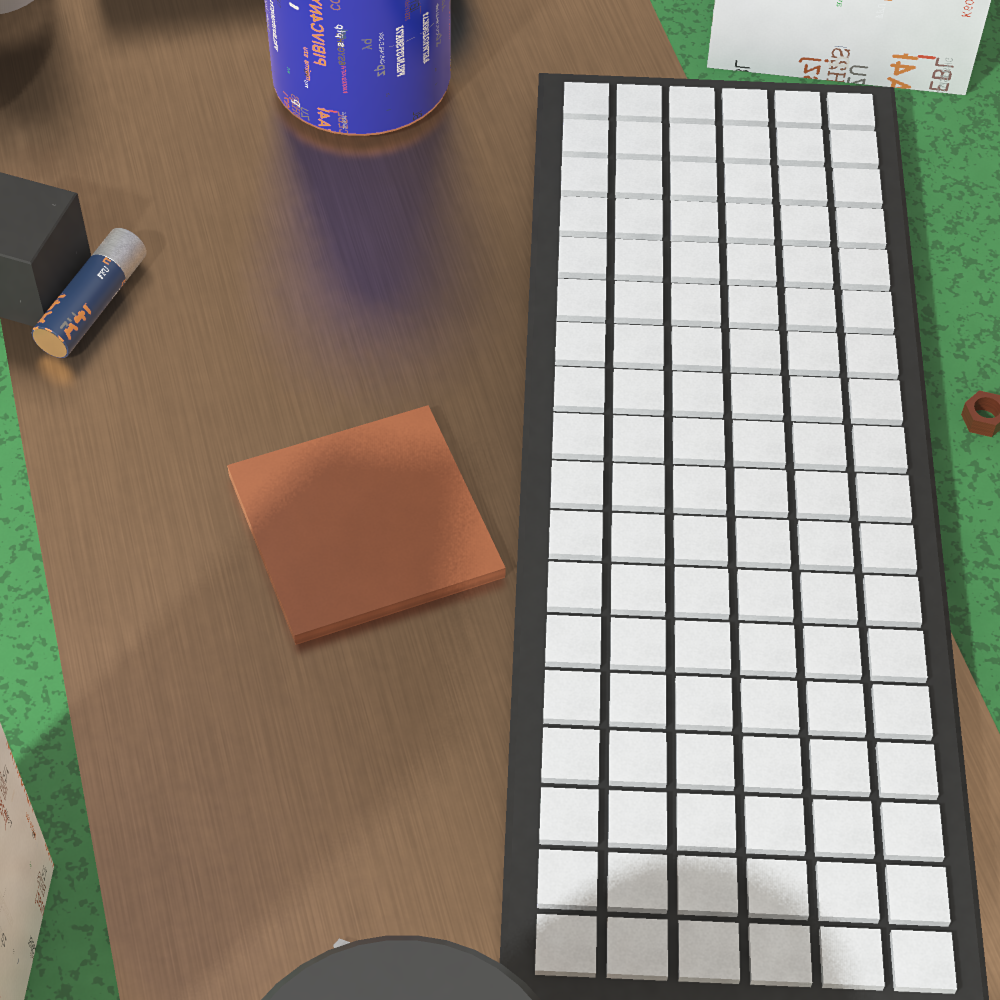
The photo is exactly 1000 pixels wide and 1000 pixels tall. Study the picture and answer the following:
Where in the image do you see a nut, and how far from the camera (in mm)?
(979, 421), 656 mm

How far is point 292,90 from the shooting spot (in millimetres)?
727

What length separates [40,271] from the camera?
66.2cm

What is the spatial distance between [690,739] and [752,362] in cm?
14.2

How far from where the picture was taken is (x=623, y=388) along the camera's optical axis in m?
0.648

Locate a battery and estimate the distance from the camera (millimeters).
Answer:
(89, 293), 674 millimeters

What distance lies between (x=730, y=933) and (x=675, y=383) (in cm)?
18.9

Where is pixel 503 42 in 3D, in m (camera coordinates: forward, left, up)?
(0.768, -0.001, 0.174)

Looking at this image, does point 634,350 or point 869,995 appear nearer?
point 869,995

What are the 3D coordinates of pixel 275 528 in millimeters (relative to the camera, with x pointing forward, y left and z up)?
(629, 70, -9)

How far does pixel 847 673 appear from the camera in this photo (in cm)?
58.8

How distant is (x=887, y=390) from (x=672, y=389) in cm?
6.9

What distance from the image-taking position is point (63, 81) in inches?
29.59

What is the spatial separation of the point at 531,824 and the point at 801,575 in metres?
0.116

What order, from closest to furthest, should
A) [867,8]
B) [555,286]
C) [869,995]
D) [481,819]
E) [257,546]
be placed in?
[869,995] < [481,819] < [257,546] < [555,286] < [867,8]

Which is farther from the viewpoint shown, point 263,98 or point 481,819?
point 263,98

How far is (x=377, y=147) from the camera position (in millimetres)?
734

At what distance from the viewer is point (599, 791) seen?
0.568m

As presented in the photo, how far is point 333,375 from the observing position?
2.204 ft
